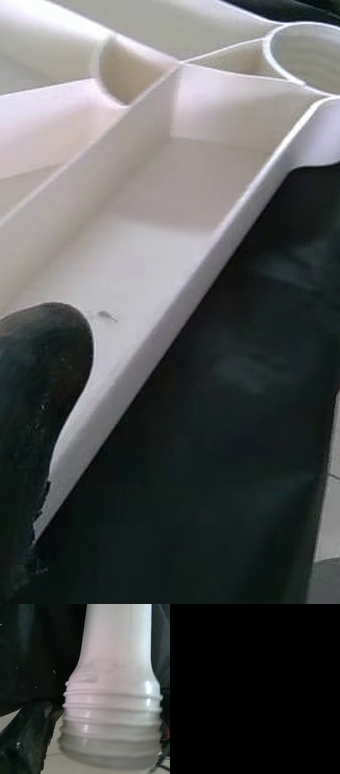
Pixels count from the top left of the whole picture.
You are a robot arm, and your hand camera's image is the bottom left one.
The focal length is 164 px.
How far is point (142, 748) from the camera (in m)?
0.063
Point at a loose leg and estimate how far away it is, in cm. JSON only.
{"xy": [115, 677], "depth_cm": 6.5}
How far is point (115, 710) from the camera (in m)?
0.067
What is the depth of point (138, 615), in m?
0.077
